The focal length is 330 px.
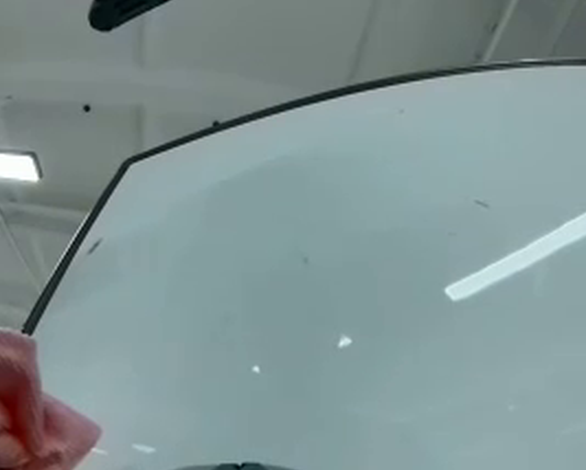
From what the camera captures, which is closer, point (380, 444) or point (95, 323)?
point (380, 444)

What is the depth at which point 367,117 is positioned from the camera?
40.7 cm

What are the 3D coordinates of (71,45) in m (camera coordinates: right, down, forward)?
(-1.503, -1.430, 1.956)

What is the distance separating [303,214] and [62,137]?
2983 mm

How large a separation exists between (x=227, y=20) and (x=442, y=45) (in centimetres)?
132.9

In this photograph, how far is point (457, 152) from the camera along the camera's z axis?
30.6 cm

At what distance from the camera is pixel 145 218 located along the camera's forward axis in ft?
1.288

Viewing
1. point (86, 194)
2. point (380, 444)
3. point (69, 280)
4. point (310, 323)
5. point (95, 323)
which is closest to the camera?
point (380, 444)

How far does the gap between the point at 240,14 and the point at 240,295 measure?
2.234 metres

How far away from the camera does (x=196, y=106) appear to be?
234.8 centimetres

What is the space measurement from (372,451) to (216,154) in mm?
415

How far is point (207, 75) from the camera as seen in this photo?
86.78 inches

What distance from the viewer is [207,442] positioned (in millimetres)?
164

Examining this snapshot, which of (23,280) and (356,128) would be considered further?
(23,280)

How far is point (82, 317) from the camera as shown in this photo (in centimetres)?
28.5

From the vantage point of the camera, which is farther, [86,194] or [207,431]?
[86,194]

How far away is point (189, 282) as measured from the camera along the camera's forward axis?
0.273 m

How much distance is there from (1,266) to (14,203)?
0.862m

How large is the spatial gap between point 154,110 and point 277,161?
2372 millimetres

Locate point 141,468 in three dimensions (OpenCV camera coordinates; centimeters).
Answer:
(-9.1, 14.2, 15.7)

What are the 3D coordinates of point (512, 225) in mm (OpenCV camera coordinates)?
(160, -12, 227)

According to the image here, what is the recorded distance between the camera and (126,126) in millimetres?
2410

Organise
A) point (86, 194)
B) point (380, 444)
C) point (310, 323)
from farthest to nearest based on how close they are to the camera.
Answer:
point (86, 194) > point (310, 323) > point (380, 444)
